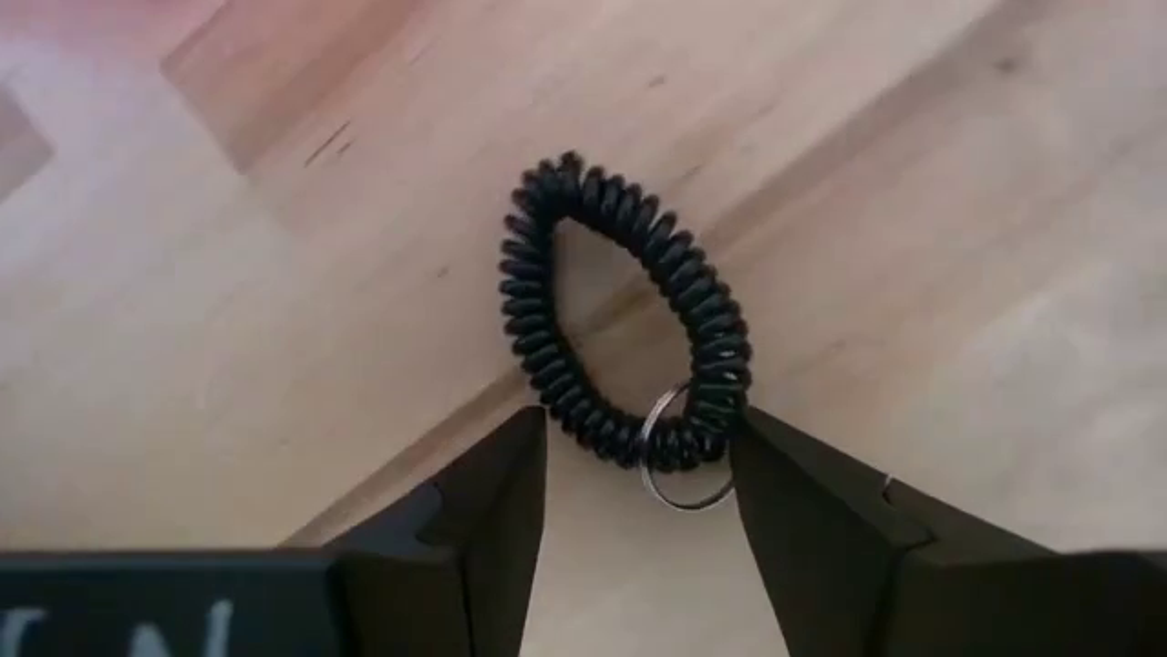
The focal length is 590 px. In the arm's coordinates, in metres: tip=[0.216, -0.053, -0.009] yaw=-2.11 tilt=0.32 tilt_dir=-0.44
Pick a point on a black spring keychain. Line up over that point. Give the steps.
Black spring keychain: pixel (659, 444)
Spot straight below the gripper: (643, 436)
Error right in the picture ≈ 0.003 m
Error up in the picture ≈ -0.001 m
Picture right, in the arm's axes = (cos(yaw), sin(yaw)) = (cos(-2.11), sin(-2.11)) = (-0.513, -0.858)
Picture up, in the arm's axes = (-sin(yaw), cos(yaw)) = (0.858, -0.513)
Move = error right * picture right + error up * picture up = 0.003 * (-0.513, -0.858) + (-0.001) * (0.858, -0.513) = (-0.002, -0.002) m
Target = tip + move = (0.216, -0.053) + (-0.002, -0.002) = (0.214, -0.055) m
Distance to move = sqrt((-0.002)^2 + (-0.002)^2) = 0.003 m
Lined up before the move (within 0.02 m)? 0.003 < 0.02, so yes
